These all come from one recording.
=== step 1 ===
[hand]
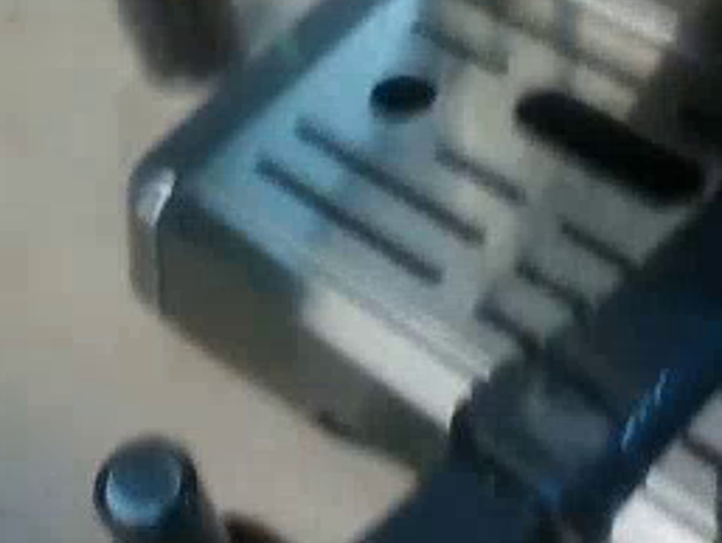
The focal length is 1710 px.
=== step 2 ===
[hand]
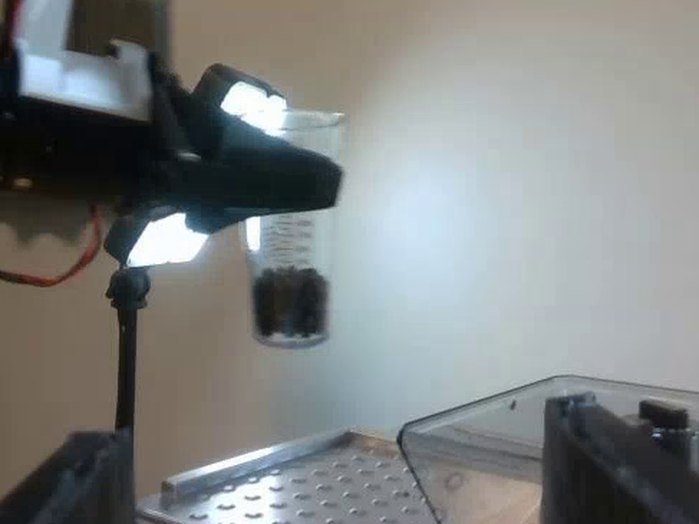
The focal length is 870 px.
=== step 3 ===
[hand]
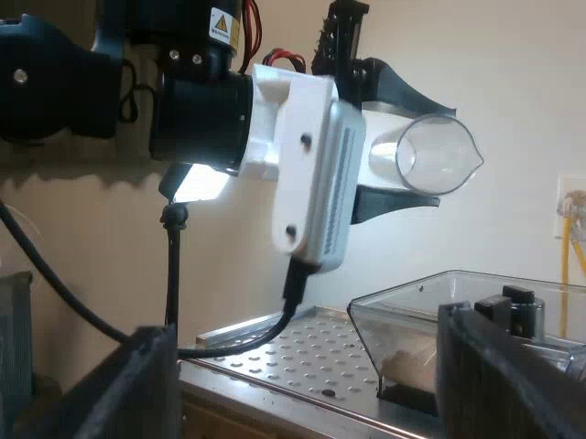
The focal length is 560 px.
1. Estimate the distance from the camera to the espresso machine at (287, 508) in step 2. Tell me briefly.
Depth: 396 mm.
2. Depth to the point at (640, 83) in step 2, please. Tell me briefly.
About 1222 mm.
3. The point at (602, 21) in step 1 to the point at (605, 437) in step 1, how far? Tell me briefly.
Estimated: 225 mm.
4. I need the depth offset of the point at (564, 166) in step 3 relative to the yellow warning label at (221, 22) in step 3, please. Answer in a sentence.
The point at (564, 166) in step 3 sits 815 mm further back.
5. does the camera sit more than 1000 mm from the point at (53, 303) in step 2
yes
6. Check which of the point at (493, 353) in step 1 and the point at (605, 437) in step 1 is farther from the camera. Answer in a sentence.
It's the point at (493, 353) in step 1.
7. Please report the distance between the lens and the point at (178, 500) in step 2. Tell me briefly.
Roughly 407 mm.
